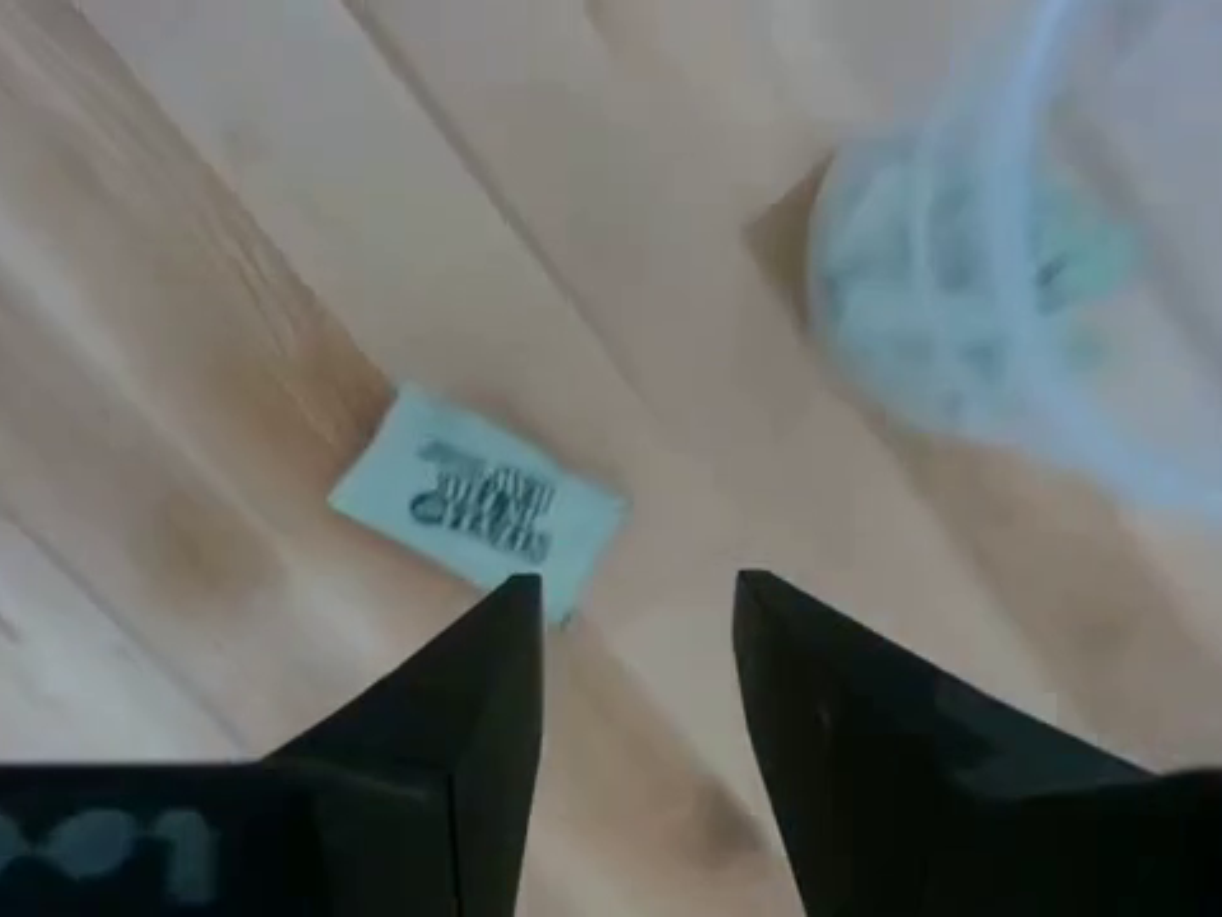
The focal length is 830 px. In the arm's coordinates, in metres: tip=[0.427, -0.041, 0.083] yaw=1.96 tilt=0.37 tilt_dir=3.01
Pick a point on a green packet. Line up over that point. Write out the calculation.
Green packet: pixel (462, 492)
Spot straight below the gripper: (550, 539)
Offset right in the picture ≈ -0.021 m
Offset up in the picture ≈ 0.012 m
Picture right, in the arm's axes = (cos(yaw), sin(yaw)) = (cos(1.96), sin(1.96)) = (-0.379, 0.925)
Picture up, in the arm's axes = (-sin(yaw), cos(yaw)) = (-0.925, -0.379)
Move = offset right × picture right + offset up × picture up = -0.021 × (-0.379, 0.925) + 0.012 × (-0.925, -0.379) = (-0.003, -0.024) m
New position = tip + move = (0.427, -0.041) + (-0.003, -0.024) = (0.424, -0.065) m
Length of the move = √((-0.003)² + (-0.024)²) = 0.024 m
Lined up before moving (within 0.02 m)? 0.024 ≥ 0.02, so no
